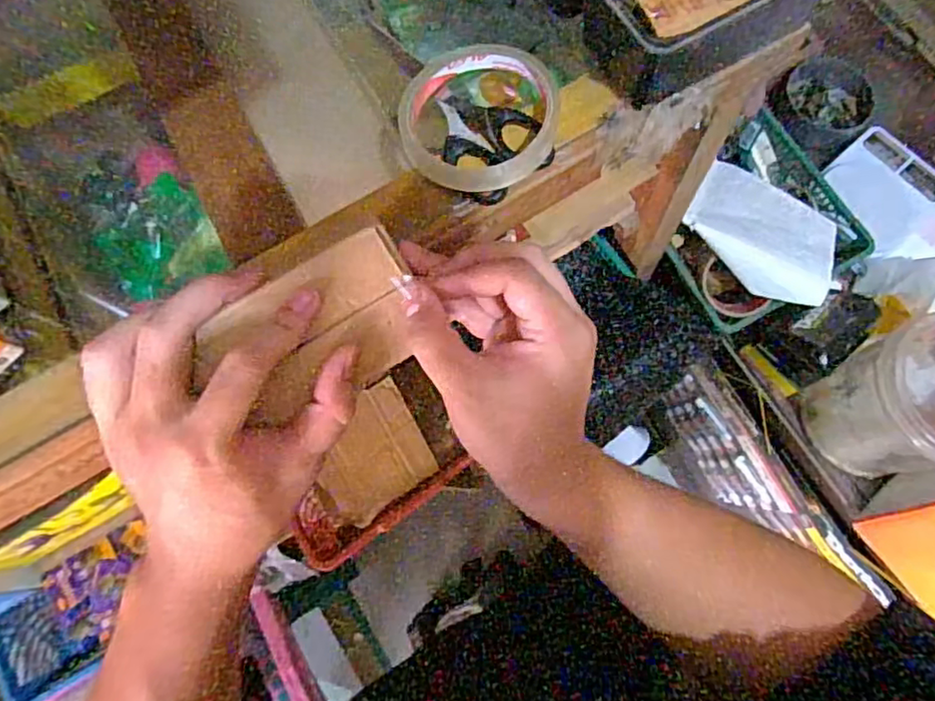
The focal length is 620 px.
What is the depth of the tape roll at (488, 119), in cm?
35.2
